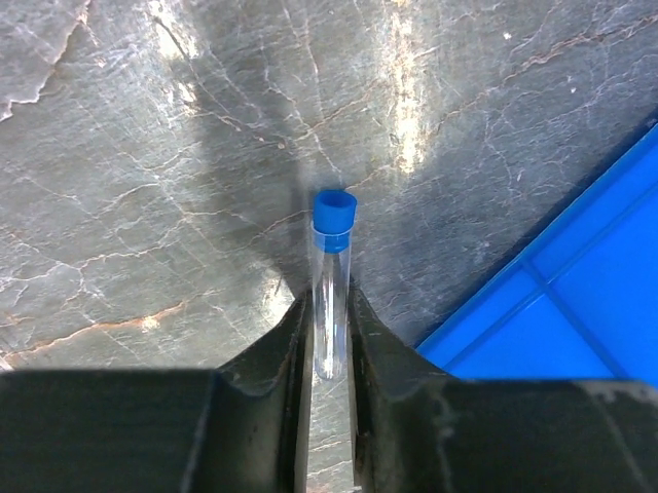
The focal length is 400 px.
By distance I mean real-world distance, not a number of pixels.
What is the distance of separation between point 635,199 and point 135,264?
0.158 m

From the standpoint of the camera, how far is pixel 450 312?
6.61 inches

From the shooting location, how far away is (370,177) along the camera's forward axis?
125 millimetres

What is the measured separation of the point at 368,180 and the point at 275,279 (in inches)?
1.91

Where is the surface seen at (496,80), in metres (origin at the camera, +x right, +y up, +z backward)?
(0.046, 0.047, -0.113)

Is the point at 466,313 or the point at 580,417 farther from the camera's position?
the point at 466,313

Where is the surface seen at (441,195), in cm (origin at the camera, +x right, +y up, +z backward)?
(3.5, 1.7, -13.3)

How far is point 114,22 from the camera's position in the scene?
0.298ft

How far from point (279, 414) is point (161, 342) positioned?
114 mm

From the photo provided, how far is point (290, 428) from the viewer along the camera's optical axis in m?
0.068

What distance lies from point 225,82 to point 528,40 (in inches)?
3.22

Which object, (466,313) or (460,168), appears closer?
(460,168)

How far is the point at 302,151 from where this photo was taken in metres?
0.116

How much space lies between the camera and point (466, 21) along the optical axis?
10.2cm

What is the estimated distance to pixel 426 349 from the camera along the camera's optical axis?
0.539 ft

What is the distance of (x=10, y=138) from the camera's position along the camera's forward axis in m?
0.102

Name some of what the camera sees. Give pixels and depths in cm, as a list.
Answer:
- blue cap (335,211): 11.8 cm
- blue divided tray (576,298): 12.5 cm

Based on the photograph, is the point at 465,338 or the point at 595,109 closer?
the point at 595,109
